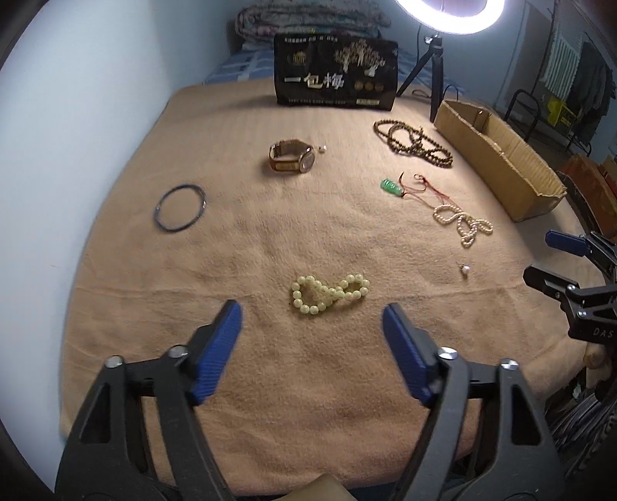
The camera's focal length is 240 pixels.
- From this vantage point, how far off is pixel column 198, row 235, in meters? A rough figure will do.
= 0.24
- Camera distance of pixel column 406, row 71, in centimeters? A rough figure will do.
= 69
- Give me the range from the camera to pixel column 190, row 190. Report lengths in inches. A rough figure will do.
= 11
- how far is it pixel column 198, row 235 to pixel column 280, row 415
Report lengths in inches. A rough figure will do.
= 8
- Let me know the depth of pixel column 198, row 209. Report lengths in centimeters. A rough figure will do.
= 26
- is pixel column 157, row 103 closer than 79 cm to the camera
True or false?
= true
